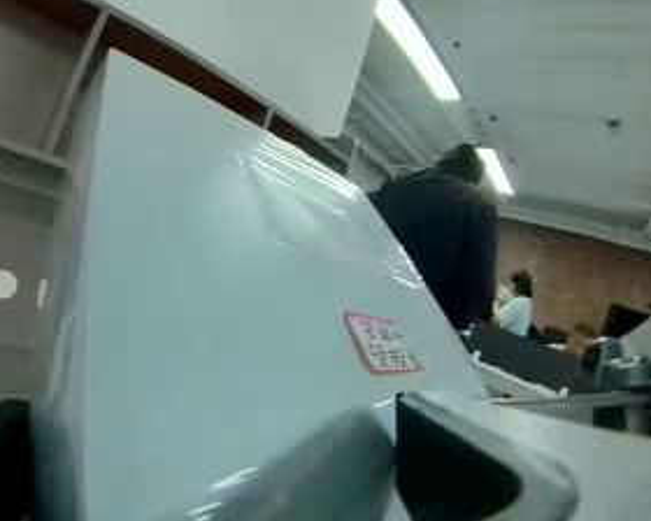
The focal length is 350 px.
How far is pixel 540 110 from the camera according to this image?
9.536 ft

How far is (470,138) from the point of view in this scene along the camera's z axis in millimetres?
3608

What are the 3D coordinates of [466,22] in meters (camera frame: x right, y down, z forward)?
(1.057, -1.597, 2.180)

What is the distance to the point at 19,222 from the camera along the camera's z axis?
39.7 cm

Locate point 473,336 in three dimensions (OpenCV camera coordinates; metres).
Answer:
(1.023, 0.514, 2.449)

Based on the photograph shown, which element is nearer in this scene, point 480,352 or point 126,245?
point 126,245

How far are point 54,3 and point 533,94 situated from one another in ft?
11.081

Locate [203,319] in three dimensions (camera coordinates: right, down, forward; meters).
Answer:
(-0.033, 0.017, 0.092)

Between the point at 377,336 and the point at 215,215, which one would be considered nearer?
the point at 215,215

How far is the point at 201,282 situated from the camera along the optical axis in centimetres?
9.7

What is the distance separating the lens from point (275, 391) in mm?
97

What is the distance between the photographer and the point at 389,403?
0.126 metres

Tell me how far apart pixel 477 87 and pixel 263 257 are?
3.429 metres

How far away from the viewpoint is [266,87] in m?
0.692

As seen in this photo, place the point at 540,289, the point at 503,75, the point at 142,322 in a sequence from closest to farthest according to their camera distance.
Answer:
the point at 142,322
the point at 503,75
the point at 540,289

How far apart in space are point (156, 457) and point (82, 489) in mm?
17

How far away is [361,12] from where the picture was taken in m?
0.868

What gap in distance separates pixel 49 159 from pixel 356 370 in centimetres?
41.8

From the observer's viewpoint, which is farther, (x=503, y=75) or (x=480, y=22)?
(x=503, y=75)

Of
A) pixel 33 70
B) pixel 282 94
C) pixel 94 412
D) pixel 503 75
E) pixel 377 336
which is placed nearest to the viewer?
pixel 94 412

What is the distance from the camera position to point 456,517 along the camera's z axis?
8.1cm

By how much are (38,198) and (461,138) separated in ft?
12.912

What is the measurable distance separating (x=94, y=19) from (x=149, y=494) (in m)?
0.525
